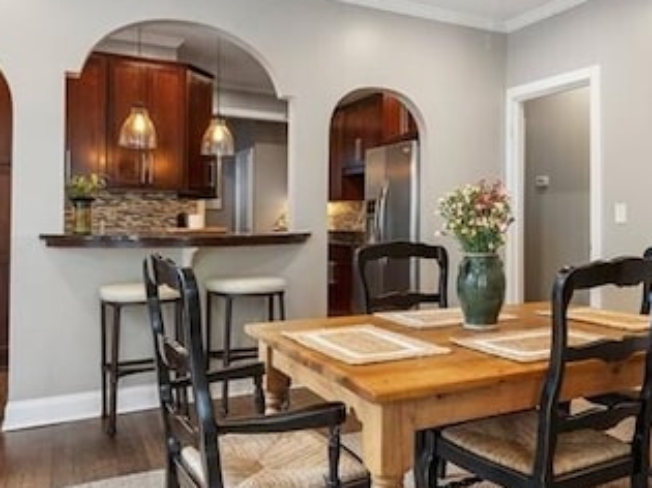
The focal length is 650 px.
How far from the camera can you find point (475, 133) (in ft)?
15.8

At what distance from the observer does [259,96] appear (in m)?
7.84

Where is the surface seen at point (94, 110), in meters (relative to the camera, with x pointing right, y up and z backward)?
(-1.86, 1.10, -5.47)

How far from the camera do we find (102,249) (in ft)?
12.3

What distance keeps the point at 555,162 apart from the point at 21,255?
13.6ft

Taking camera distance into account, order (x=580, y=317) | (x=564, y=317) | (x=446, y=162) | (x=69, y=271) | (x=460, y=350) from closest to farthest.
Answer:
(x=564, y=317) < (x=460, y=350) < (x=580, y=317) < (x=69, y=271) < (x=446, y=162)

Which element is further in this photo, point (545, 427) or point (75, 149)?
point (75, 149)

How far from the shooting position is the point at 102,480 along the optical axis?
9.62ft

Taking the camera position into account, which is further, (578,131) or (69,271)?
(578,131)

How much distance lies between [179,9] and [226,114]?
389cm

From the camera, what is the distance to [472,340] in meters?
2.03

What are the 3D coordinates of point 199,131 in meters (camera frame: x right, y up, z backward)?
(-1.13, 1.04, -6.05)

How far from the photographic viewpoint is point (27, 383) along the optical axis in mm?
3664

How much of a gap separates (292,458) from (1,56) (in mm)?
2732

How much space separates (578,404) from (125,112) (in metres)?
4.19

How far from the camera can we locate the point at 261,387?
2283 millimetres

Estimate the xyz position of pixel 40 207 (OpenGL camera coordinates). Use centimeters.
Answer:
(-149, 20, -362)

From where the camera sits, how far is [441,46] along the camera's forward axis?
466 centimetres

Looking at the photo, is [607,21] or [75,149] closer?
[607,21]

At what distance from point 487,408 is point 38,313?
109 inches

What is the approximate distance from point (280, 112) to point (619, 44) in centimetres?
468

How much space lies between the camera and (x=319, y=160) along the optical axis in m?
4.26

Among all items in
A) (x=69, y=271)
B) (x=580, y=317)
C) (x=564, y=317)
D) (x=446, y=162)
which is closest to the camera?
(x=564, y=317)
